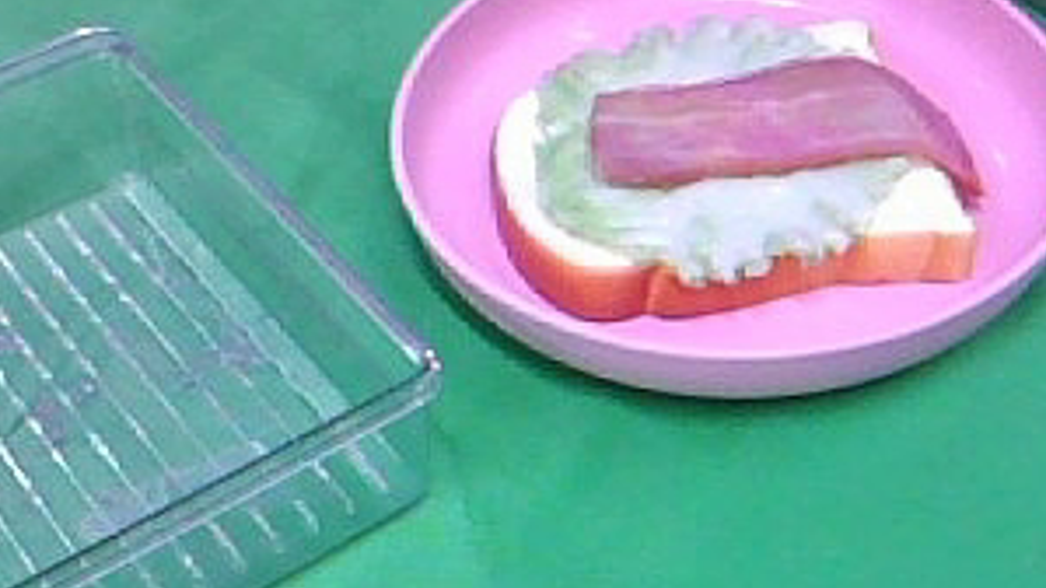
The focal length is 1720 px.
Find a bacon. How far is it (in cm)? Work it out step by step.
Location: (820, 110)
Endpoints: (593, 115), (956, 131)
Size in pixels = √((956 - 593)² + (131 - 115)²) = 363 px
Actual size ≈ 11.0 cm
Distance from the camera = focal length × actual size / size in pixels = 1720 × 11.0 / 363 = 52.1 cm
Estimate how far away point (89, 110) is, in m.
0.540
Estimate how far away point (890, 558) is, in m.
0.453
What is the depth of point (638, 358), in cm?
46.9
